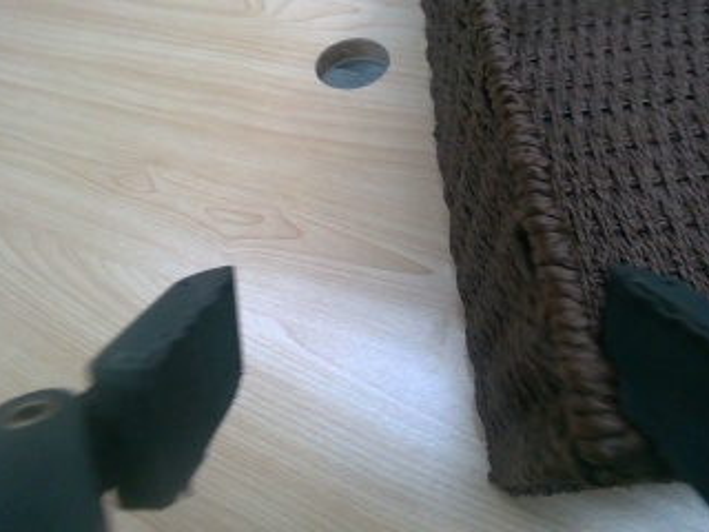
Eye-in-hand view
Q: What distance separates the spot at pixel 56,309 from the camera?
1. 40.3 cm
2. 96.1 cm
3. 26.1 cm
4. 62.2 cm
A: 3
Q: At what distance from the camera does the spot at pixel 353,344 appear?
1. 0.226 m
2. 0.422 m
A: 1
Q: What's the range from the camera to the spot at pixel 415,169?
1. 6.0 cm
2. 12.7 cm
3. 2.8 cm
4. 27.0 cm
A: 4
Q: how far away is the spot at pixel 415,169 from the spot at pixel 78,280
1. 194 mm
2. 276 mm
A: 1
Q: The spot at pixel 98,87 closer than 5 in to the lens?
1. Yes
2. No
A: 2
